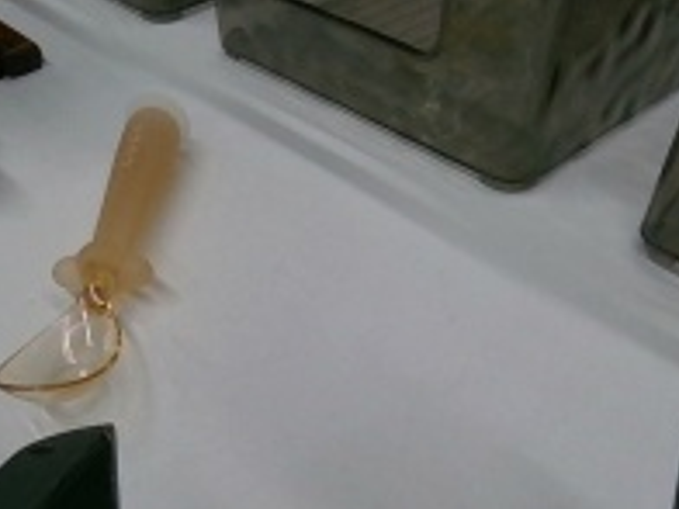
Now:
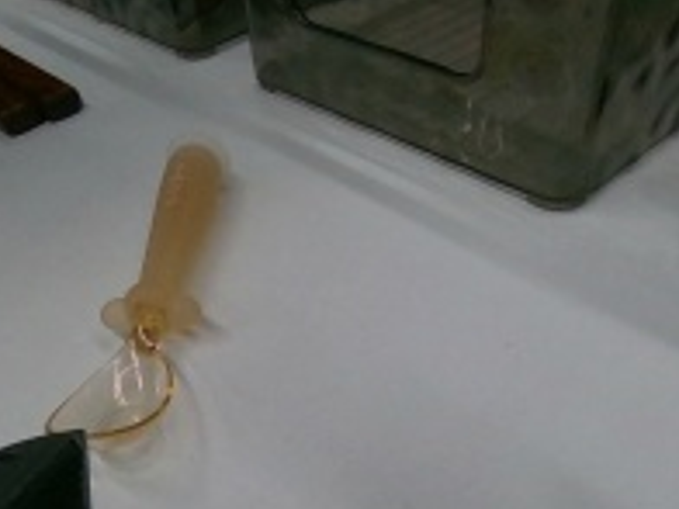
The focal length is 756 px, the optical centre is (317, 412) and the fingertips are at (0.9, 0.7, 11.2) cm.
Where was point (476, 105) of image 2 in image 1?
[435, 84]
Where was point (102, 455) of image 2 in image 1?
[48, 409]
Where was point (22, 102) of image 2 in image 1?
out of view
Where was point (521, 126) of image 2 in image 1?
[478, 107]
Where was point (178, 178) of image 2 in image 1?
[137, 141]
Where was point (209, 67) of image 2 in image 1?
[174, 31]
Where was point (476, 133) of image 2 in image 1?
[434, 111]
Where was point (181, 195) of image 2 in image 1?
[139, 157]
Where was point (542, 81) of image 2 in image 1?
[499, 64]
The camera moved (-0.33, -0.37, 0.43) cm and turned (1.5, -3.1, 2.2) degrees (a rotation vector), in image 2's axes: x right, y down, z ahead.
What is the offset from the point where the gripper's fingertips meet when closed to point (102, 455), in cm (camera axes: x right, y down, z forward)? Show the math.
In image 1: (48, 409)
Lens distortion: small
Without the rotation = (48, 409) rotated by (-1.5, 3.1, -2.2) degrees = (94, 438)
Disparity in y = 438 - 455 = -17 px
Pixels from centre = 438 - 412 = 26 px
Depth = (focal length · move down - pixels from centre · move ahead) / disparity = (756 · (-0.37) - 26 · 0.43) / (-17) = (-279.72 - 11.18) / (-17) = -290.9 / (-17) = 17.1 cm
Right of the camera = (x - centre x) · depth / focal length = (102 - 317) · 17.1 / 756 = -4.9 cm
Down from the camera = (y - centre y) · depth / focal length = (455 - 412) · 17.1 / 756 = 1.0 cm
From the fingertips = (right, down, depth) - fingertips = (-4.9, 1.0, 17.1) - (0.9, 0.7, 11.2) = (-5.8, 0.3, 5.9) cm
Would the fingertips close on that exact spot? no
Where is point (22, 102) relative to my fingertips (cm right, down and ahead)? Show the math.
In image 1: out of view, so can't triangulate
Depth by eye ≈ 29.2 cm
Right of the camera ≈ -11.5 cm
Down from the camera ≈ -12.1 cm
From the fingertips = (right, down, depth) - fingertips = (-11.5, -12.1, 29.2) - (0.9, 0.7, 11.2) = (-12.4, -12.8, 18.0) cm
Would the fingertips close on that exact spot? no
